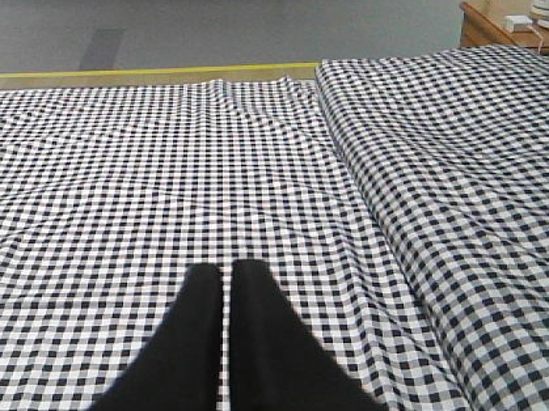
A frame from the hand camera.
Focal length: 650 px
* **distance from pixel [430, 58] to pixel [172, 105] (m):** 0.549
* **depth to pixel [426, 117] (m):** 1.148
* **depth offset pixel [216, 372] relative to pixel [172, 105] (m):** -1.269
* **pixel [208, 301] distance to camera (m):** 0.100
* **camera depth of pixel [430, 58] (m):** 1.359
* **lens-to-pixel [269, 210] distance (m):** 1.004
